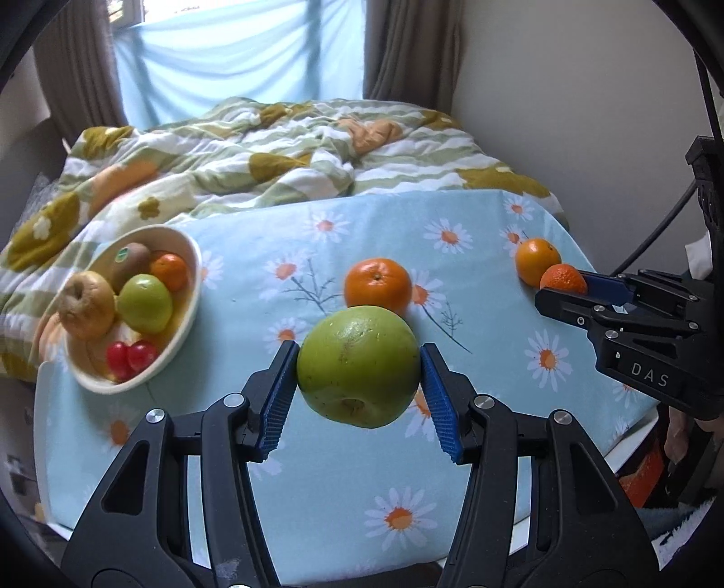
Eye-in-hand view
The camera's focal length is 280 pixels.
how wide the large green apple at (358,362) is?
4.7 cm
